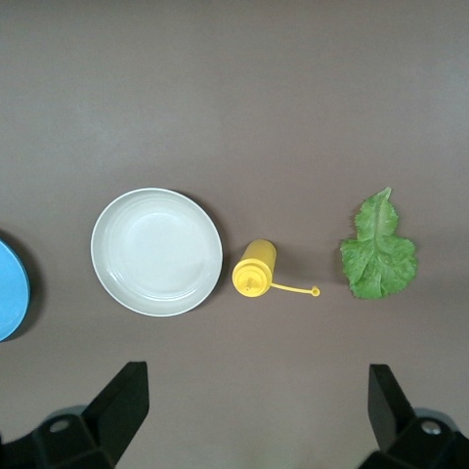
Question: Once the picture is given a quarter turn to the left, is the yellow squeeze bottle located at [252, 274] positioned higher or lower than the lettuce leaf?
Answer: lower

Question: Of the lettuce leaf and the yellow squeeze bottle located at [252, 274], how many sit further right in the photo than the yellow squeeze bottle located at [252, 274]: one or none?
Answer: one

